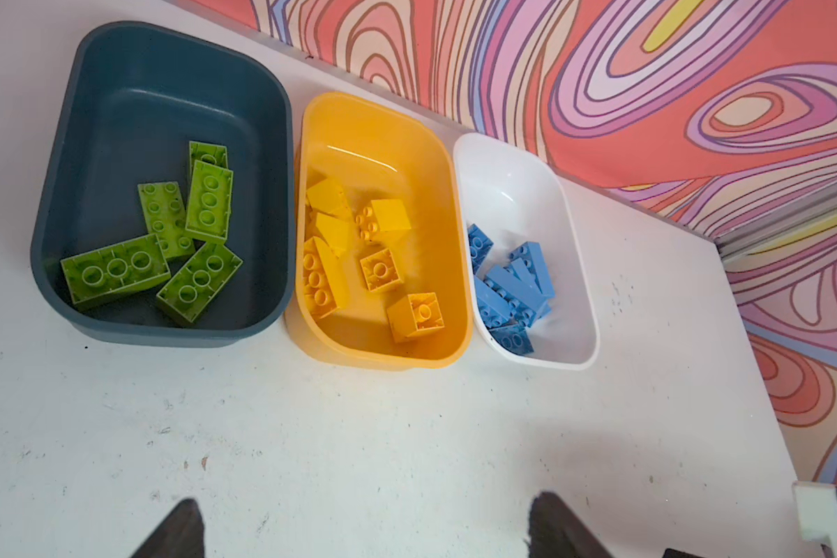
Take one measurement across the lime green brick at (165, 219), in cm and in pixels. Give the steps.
Real size ≈ 6.3 cm
Opposite edges: (157, 183), (174, 257)
Size in pixels = sqrt((174 - 157)^2 + (257 - 183)^2) = 76 px
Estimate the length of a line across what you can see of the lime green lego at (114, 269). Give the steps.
Real size ≈ 3.6 cm
Opposite edges: (107, 247), (124, 296)
Size in pixels = sqrt((124 - 107)^2 + (296 - 247)^2) = 52 px
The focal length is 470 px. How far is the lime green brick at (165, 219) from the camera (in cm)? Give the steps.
Depth = focal length * real size / size in pixels = 470 * 6.3 / 76 = 39.0 cm
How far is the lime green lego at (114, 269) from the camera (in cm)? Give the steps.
Depth = focal length * real size / size in pixels = 470 * 3.6 / 52 = 32.5 cm
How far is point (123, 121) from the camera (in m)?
0.409
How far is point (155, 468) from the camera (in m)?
0.321
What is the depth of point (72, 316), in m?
0.275
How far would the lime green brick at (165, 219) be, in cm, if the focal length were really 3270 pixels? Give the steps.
Depth = focal length * real size / size in pixels = 3270 * 6.3 / 76 = 271.1 cm
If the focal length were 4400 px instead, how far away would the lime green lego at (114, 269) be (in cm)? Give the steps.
Depth = focal length * real size / size in pixels = 4400 * 3.6 / 52 = 304.6 cm
